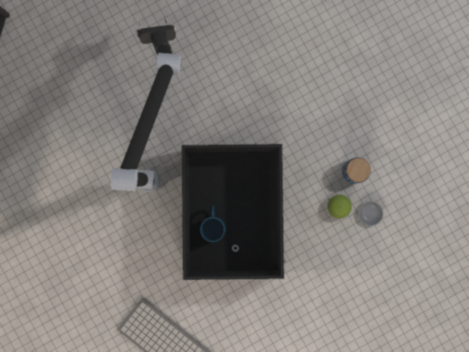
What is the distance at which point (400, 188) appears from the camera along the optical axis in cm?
270.5

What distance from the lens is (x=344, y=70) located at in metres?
2.72

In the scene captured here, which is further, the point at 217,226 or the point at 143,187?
the point at 217,226

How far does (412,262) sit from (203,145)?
786 mm

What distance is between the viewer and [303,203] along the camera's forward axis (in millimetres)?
2706

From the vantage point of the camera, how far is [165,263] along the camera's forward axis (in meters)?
2.70

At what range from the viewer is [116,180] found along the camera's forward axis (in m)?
2.12

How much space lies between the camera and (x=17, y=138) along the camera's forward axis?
8.925 ft

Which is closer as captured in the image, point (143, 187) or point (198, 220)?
point (143, 187)

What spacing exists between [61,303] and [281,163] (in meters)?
0.86

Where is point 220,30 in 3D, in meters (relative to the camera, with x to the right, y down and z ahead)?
(-0.046, -0.472, 2.726)

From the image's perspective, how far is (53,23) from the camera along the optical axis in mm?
2731

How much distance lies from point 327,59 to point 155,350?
1.09 metres

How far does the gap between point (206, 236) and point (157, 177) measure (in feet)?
0.81

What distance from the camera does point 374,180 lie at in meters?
2.71

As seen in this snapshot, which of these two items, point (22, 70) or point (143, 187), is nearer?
point (143, 187)

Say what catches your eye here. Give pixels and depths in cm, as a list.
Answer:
- bowl [371,213]: 269.9 cm
- jar [356,170]: 259.5 cm

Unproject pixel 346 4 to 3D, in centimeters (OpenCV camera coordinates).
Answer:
(36.3, -55.8, 272.5)
